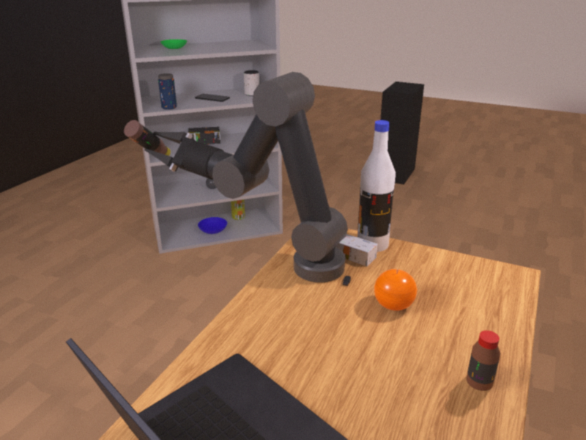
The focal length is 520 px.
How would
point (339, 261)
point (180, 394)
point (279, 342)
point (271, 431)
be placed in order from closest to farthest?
point (271, 431) < point (180, 394) < point (279, 342) < point (339, 261)

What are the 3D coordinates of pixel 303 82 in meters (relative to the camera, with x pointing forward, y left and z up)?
(1.026, -0.021, 0.268)

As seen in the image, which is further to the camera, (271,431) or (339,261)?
(339,261)

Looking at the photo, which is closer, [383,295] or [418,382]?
[418,382]

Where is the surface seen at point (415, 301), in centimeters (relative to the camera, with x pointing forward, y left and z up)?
(106.3, -24.9, -16.4)

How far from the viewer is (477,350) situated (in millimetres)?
829

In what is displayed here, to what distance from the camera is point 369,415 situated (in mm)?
807

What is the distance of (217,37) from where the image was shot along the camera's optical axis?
99.82 inches

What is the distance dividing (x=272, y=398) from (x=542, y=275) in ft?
6.608

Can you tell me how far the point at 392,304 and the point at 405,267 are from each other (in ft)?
0.624

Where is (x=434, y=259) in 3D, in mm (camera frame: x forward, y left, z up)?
(1200, -322, -91)

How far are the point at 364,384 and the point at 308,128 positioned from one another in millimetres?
494

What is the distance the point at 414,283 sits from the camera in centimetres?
101.3

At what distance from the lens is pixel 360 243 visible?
1.194 m

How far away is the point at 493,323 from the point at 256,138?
586 mm

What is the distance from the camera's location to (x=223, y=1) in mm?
2472

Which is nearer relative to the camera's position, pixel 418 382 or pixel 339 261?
pixel 418 382

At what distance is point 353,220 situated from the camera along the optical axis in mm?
2934

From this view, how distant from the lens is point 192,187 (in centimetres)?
273.3

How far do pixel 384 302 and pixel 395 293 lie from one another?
0.097 feet

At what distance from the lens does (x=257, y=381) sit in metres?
0.854

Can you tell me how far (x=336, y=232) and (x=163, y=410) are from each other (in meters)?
0.491

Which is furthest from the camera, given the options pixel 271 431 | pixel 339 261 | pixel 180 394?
pixel 339 261
